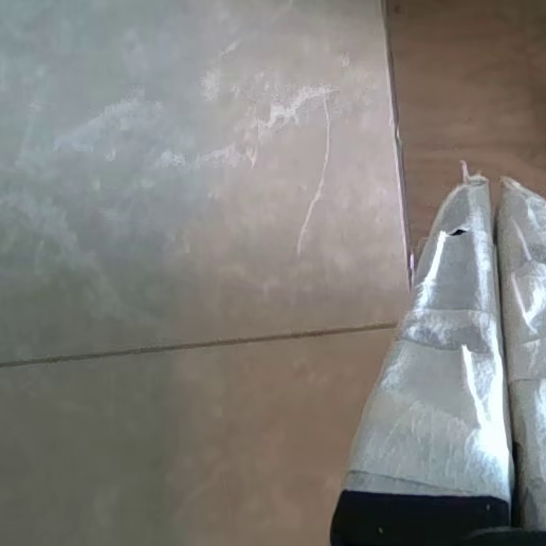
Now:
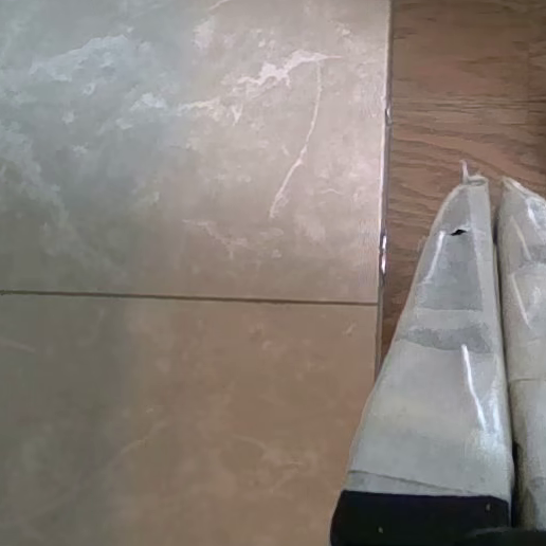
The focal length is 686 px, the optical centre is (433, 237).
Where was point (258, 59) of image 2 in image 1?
[266, 102]
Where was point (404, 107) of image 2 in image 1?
[413, 126]
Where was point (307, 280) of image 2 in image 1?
[342, 309]
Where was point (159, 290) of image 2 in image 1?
[202, 338]
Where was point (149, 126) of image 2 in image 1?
[172, 182]
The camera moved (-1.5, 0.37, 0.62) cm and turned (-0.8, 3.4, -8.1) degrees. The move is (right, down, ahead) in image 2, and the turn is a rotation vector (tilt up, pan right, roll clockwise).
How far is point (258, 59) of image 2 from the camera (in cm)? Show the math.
In image 1: (266, 102)
Lens distortion: small
With the camera's turn undone = (266, 102) rotated by (0.8, -3.4, 8.1) degrees = (244, 64)
Disparity in x = 244 - 258 = -14 px
Pixels from centre = 244 - 433 = -189 px
Depth = (focal length × move right - pixels from centre × move ahead) / disparity = (686 × (-1.5) - (-189) × 0.62) / (-14) = (-1029 - (-117.18)) / (-14) = -911.82 / (-14) = 65.1 cm
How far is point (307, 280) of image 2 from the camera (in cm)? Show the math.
In image 1: (342, 309)
Lens distortion: small
With the camera's turn undone = (342, 309) rotated by (0.8, -3.4, 8.1) degrees = (292, 283)
Disparity in x = 292 - 307 = -15 px
Pixels from centre = 292 - 433 = -141 px
Depth = (focal length × move right - pixels from centre × move ahead) / disparity = (686 × (-1.5) - (-141) × 0.62) / (-15) = (-1029 - (-87.42)) / (-15) = -941.58 / (-15) = 62.8 cm
